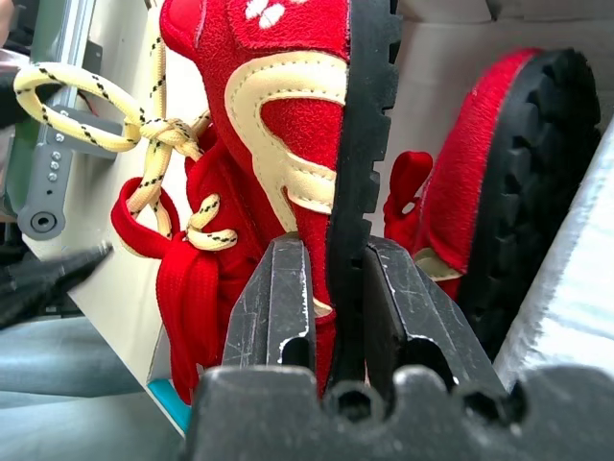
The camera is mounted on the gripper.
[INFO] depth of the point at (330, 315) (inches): 3.6
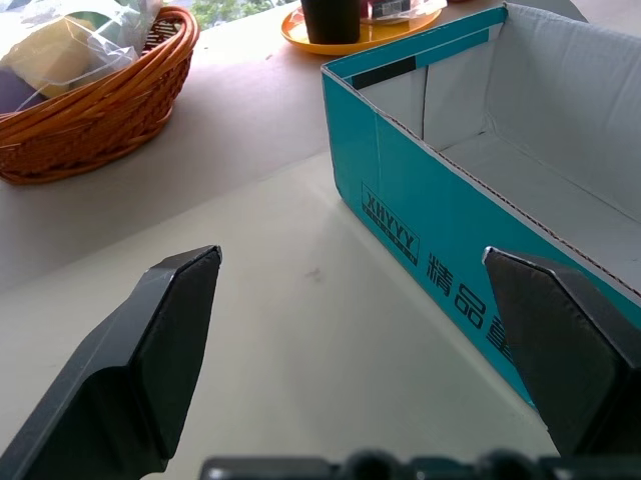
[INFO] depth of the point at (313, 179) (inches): 11.3
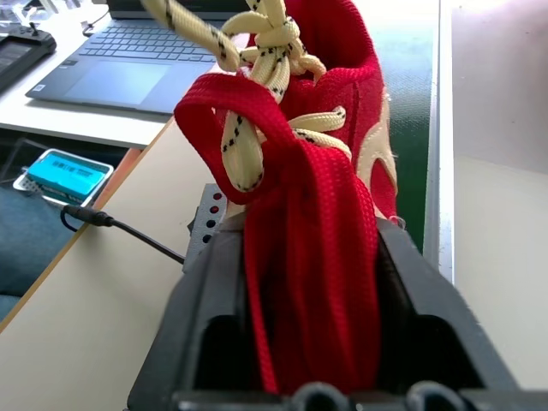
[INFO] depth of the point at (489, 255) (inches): 7.5
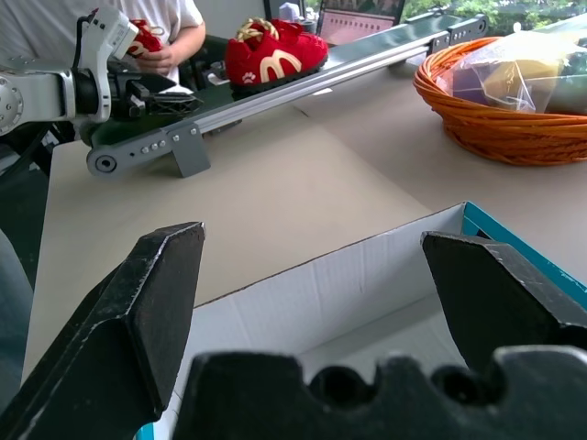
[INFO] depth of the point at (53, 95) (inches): 14.1
